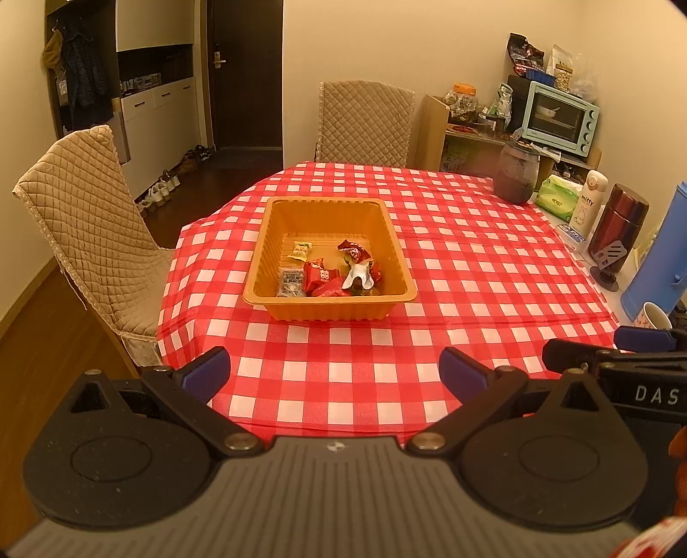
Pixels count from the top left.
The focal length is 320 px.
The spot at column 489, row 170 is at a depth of 1.604 metres.
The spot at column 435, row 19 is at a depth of 1.181 metres.
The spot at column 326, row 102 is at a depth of 1.295 metres.
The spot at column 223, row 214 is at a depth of 0.654 metres.
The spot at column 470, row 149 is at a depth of 1.567 metres.
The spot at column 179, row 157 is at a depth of 2.687 metres.
